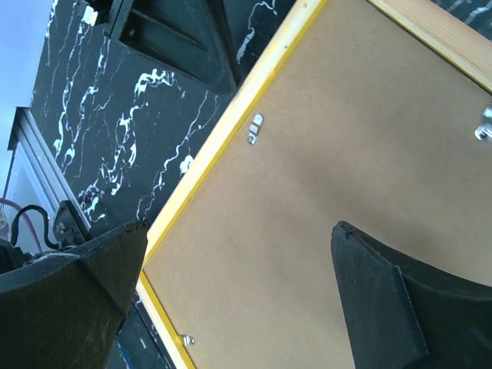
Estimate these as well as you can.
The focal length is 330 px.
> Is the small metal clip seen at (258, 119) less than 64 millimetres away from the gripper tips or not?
No.
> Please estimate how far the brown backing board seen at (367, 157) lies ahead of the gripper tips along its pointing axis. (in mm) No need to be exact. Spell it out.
Fifty-five millimetres.
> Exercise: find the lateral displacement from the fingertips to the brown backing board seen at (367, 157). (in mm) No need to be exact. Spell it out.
Right: seventy-five millimetres.
